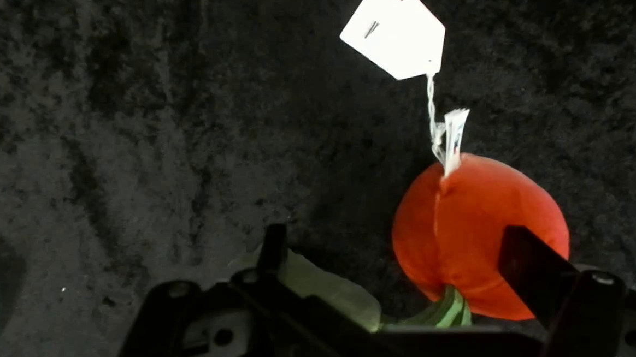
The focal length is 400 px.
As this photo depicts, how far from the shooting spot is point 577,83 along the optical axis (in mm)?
218

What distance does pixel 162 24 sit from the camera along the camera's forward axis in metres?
0.22

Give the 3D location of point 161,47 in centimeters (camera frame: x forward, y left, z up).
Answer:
(22.3, 8.6, 7.2)

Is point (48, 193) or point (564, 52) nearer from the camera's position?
point (564, 52)

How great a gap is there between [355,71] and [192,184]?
0.372 ft

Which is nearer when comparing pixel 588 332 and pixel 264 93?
pixel 588 332

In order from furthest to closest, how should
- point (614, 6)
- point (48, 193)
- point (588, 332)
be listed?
point (48, 193)
point (614, 6)
point (588, 332)

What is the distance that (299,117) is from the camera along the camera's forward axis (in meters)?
0.23

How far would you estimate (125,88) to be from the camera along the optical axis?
22.7 centimetres

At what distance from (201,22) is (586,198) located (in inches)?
9.36

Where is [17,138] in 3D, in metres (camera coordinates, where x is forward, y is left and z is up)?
(0.235, 0.175, 0.023)

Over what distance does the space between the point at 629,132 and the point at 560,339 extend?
0.637 ft

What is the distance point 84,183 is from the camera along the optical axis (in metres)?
0.24

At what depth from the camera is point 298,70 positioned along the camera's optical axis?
0.22m

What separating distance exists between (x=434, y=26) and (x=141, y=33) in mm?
159

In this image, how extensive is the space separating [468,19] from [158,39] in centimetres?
16.8

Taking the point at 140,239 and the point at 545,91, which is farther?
the point at 140,239

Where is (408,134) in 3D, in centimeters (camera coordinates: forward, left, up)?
(22.6, -5.1, 2.5)

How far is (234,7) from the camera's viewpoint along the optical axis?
217 millimetres

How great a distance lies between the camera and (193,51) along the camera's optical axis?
222mm

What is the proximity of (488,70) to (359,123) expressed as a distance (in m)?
0.07

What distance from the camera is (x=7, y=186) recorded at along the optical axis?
240 millimetres

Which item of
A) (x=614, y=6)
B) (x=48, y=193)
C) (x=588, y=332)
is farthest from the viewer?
(x=48, y=193)
